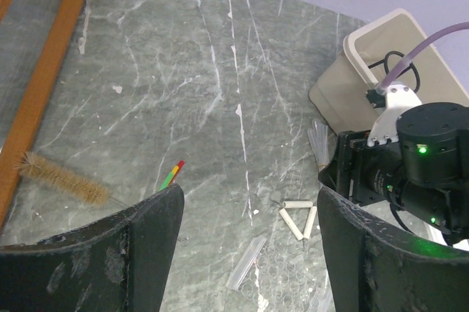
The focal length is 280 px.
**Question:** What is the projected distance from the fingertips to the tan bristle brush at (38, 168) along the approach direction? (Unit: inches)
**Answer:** 3.8 in.

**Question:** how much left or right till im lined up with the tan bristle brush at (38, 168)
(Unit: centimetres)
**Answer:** Left 23.5 cm.

